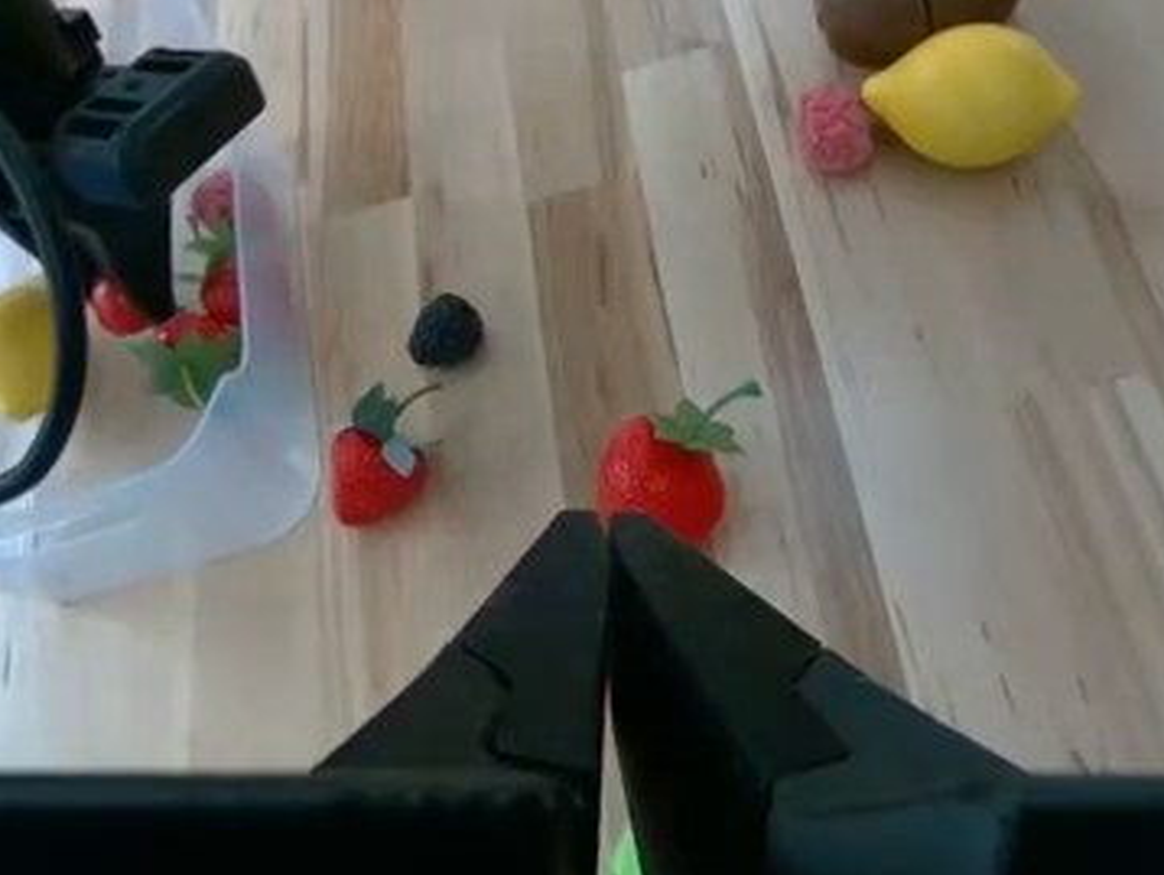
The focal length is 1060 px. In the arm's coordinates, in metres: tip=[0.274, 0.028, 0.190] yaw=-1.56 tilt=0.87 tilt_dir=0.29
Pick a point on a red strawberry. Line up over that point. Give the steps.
Red strawberry: pixel (658, 476)
Going straight down, the gripper lands at: (800, 787)
Gap right in the image: about -0.027 m
Gap up in the image: about 0.079 m
Image right, in the arm's axes = (cos(yaw), sin(yaw)) = (cos(-1.56), sin(-1.56)) = (0.011, -1.000)
Image up, in the arm's axes = (-sin(yaw), cos(yaw)) = (1.000, 0.011)
Move = gap right * image right + gap up * image up = -0.027 * (0.011, -1.000) + 0.079 * (1.000, 0.011) = (0.079, 0.028) m
Goal = tip + move = (0.274, 0.028) + (0.079, 0.028) = (0.353, 0.056) m
Length of the move = sqrt(0.079^2 + 0.028^2) = 0.084 m
Already lined up (within 0.02 m)? 0.084 >= 0.02, so no
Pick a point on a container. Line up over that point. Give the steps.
Container: pixel (180, 486)
Going straight down, the gripper lands at: (800, 787)
Gap right in the image: about -0.170 m
Gap up in the image: about 0.087 m
Image right, in the arm's axes = (cos(yaw), sin(yaw)) = (cos(-1.56), sin(-1.56)) = (0.011, -1.000)
Image up, in the arm's axes = (-sin(yaw), cos(yaw)) = (1.000, 0.011)
Move = gap right * image right + gap up * image up = -0.170 * (0.011, -1.000) + 0.087 * (1.000, 0.011) = (0.085, 0.171) m
Goal = tip + move = (0.274, 0.028) + (0.085, 0.171) = (0.359, 0.199) m
Length of the move = sqrt(0.085^2 + 0.171^2) = 0.191 m
Already lined up (within 0.02 m)? 0.191 >= 0.02, so no
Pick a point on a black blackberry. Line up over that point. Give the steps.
Black blackberry: pixel (447, 330)
Going straight down, the gripper lands at: (800, 787)
Gap right in the image: about -0.096 m
Gap up in the image: about 0.144 m
Image right, in the arm's axes = (cos(yaw), sin(yaw)) = (cos(-1.56), sin(-1.56)) = (0.011, -1.000)
Image up, in the arm's axes = (-sin(yaw), cos(yaw)) = (1.000, 0.011)
Move = gap right * image right + gap up * image up = -0.096 * (0.011, -1.000) + 0.144 * (1.000, 0.011) = (0.143, 0.098) m
Goal = tip + move = (0.274, 0.028) + (0.143, 0.098) = (0.417, 0.126) m
Length of the move = sqrt(0.143^2 + 0.098^2) = 0.173 m
Already lined up (within 0.02 m)? 0.173 >= 0.02, so no
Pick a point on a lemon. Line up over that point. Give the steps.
Lemon: pixel (977, 95)
Going straight down, the gripper lands at: (800, 787)
Gap right in the image: about 0.076 m
Gap up in the image: about 0.186 m
Image right, in the arm's axes = (cos(yaw), sin(yaw)) = (cos(-1.56), sin(-1.56)) = (0.011, -1.000)
Image up, in the arm's axes = (-sin(yaw), cos(yaw)) = (1.000, 0.011)
Move = gap right * image right + gap up * image up = 0.076 * (0.011, -1.000) + 0.186 * (1.000, 0.011) = (0.187, -0.074) m
Goal = tip + move = (0.274, 0.028) + (0.187, -0.074) = (0.461, -0.046) m
Length of the move = sqrt(0.187^2 + (-0.074)^2) = 0.201 m
Already lined up (within 0.02 m)? 0.201 >= 0.02, so no
